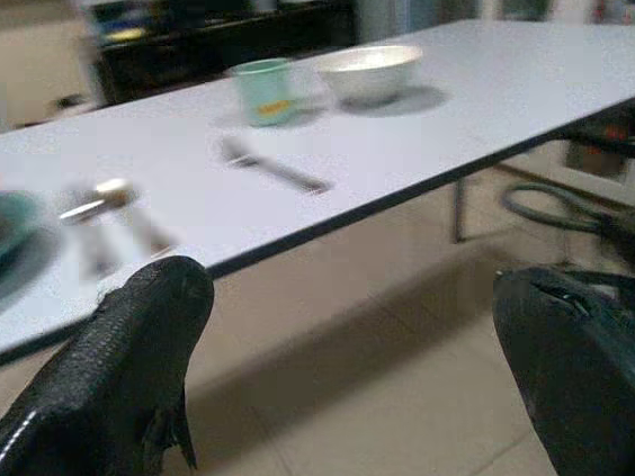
Q1. Tell me if the surface at (x=239, y=71) is beyond 900 millimetres from the camera.
A1. no

Q2. What's the camera's distance to the surface at (x=510, y=316)? [mm]
A2. 92 millimetres

Q3. At what distance from the camera does the surface at (x=524, y=374) appear? [mm]
A3. 87 millimetres

Q4. how far the surface at (x=248, y=242) from the surface at (x=510, y=316)
[mm]
A4. 287 millimetres

Q5. Please tell me the depth of the surface at (x=248, y=242) as seen from the camera. [mm]
A5. 362 millimetres

